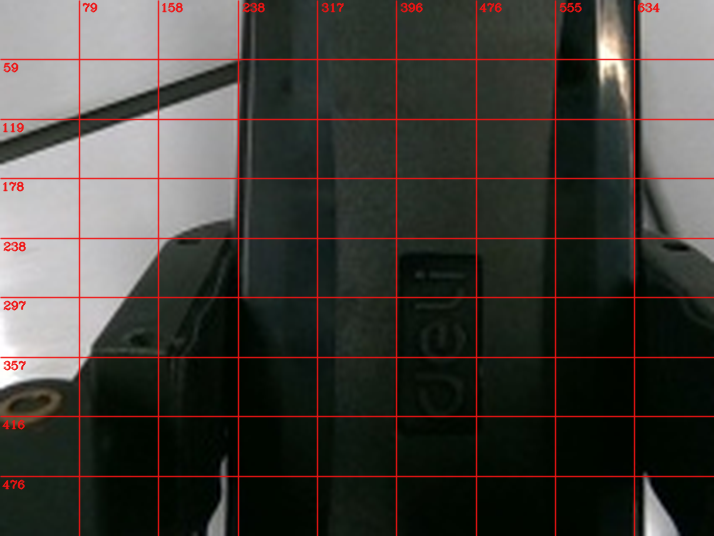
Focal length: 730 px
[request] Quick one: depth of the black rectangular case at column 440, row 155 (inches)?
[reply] About 3.1 in.
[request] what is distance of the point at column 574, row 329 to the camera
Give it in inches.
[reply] About 3.1 in.
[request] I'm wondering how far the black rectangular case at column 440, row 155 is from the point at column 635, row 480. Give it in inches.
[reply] About 1.6 in.
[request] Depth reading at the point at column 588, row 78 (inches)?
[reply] About 3.1 in.
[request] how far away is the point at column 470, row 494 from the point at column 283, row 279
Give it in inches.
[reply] About 1.2 in.
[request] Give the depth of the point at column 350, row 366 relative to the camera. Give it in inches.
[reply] About 3.1 in.
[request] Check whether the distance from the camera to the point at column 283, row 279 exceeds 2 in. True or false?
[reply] True.
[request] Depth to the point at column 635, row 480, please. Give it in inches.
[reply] About 3.1 in.
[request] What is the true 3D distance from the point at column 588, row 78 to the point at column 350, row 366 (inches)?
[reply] About 1.6 in.
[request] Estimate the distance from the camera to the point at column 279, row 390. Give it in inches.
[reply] About 3.1 in.
